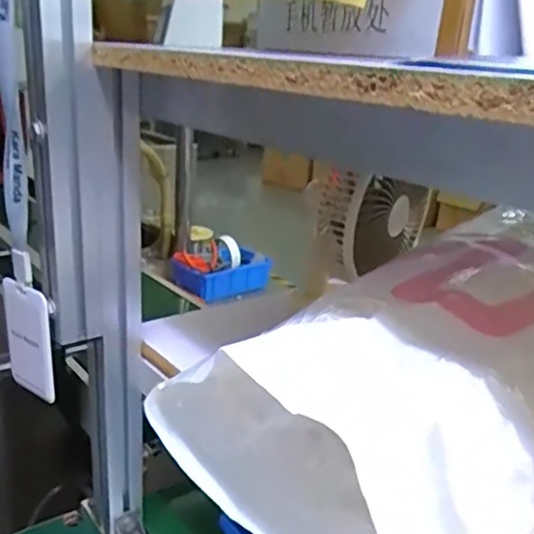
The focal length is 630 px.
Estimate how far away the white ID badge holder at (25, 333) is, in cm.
58.3
